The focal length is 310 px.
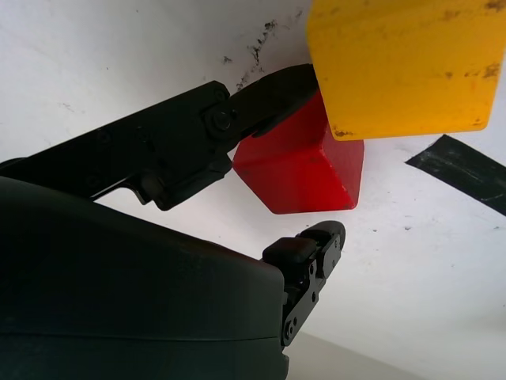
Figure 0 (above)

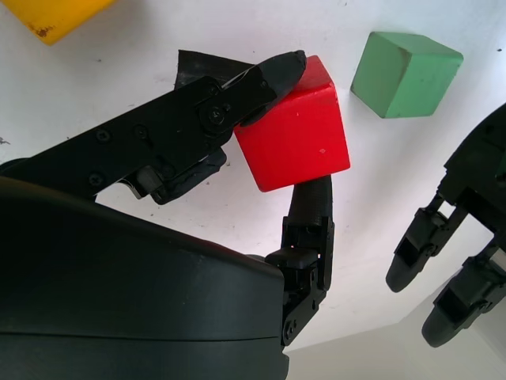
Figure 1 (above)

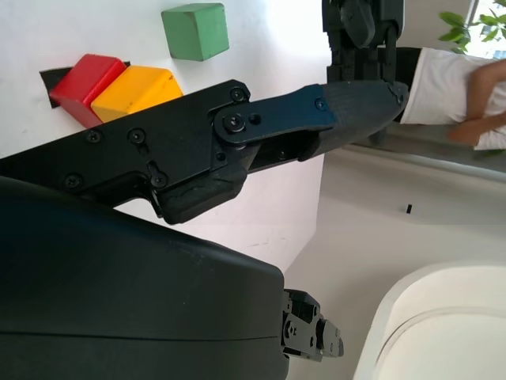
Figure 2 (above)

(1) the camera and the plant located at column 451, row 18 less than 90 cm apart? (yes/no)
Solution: No
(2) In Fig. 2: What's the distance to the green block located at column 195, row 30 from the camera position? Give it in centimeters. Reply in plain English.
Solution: Maybe 31.1 cm.
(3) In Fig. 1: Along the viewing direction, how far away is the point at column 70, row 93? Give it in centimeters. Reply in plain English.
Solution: Looks like 18.4 cm.
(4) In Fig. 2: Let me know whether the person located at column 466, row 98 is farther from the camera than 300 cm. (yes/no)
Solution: No
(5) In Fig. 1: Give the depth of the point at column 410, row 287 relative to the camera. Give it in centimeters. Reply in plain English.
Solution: I'd say 66.3 cm.
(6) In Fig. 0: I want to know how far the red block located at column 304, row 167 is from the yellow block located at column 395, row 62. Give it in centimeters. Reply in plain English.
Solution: 5.9 cm
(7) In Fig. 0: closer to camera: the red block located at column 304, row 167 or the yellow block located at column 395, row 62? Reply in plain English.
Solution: The closer one is the yellow block.
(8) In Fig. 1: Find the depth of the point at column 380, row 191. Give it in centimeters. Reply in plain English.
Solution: It's about 37.1 cm away.
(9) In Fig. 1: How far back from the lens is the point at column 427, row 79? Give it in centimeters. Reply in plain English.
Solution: It's about 21.3 cm away.
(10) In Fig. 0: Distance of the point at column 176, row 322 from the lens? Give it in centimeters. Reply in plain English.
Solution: The depth is 6.3 cm.
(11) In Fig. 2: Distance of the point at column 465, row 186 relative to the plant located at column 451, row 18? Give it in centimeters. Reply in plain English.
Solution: Approximately 104.9 cm.
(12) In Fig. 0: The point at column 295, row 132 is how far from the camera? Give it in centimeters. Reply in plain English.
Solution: Around 13.7 cm.
